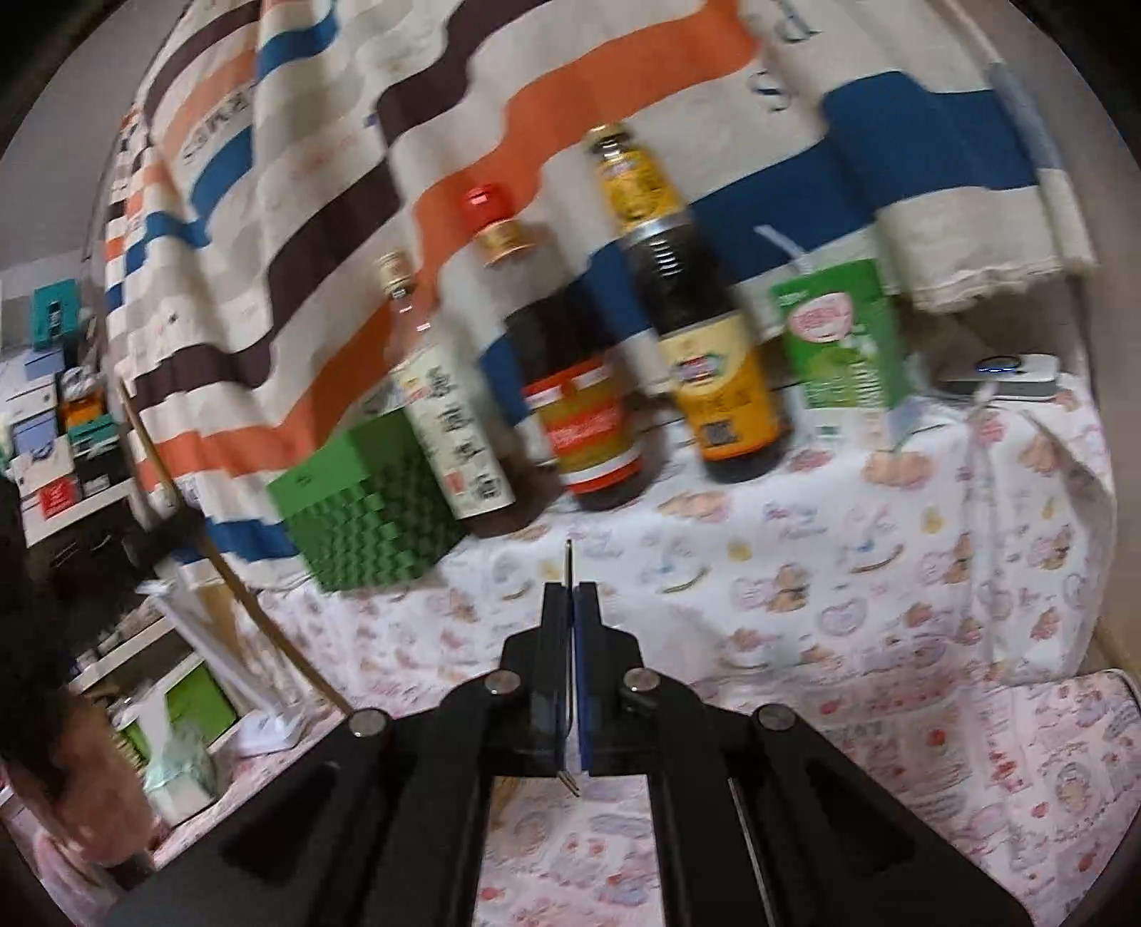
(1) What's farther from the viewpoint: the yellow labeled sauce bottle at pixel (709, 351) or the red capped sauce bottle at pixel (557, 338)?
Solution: the red capped sauce bottle
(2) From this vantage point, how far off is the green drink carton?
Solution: 20.1 centimetres
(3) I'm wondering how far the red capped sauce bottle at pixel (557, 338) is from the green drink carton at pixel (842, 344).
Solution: 18.3 centimetres
